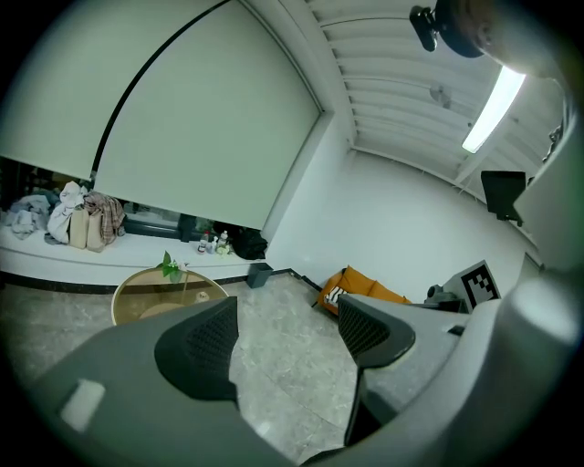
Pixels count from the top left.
Question: depth of the surface at (x=263, y=302)
a) 1.5 m
b) 1.0 m
c) 2.3 m
d) 0.6 m
Answer: a

Question: Distance from camera to the surface at (x=402, y=169): does it exceed 0.8 m?
a) Yes
b) No
Answer: a

Question: From this vantage point, how far off is the surface at (x=214, y=289)?
a) 0.8 m
b) 0.4 m
Answer: a

Question: Give me the range from the camera to the surface at (x=223, y=180).
a) 1.1 m
b) 0.6 m
c) 0.8 m
Answer: a

Question: Check whether the distance from the camera to the surface at (x=277, y=330) exceeds 0.5 m.
a) No
b) Yes
Answer: b

Question: Would you say the surface at (x=332, y=115) sits under 1 m away from the camera?
a) No
b) Yes
Answer: a

Question: What's the camera depth reading for the surface at (x=243, y=270)?
a) 1.6 m
b) 0.8 m
Answer: a

